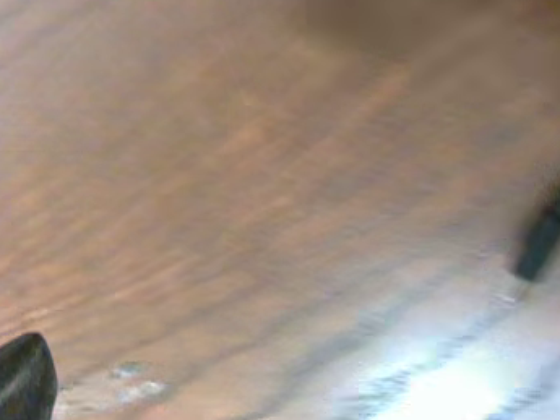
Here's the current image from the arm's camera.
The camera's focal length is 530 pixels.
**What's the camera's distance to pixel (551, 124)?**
14.0cm

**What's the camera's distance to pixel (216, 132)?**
19.3cm

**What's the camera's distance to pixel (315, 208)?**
17.9cm

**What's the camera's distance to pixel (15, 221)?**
25.5cm

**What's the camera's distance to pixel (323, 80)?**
16.9cm

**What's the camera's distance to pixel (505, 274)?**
15.3cm

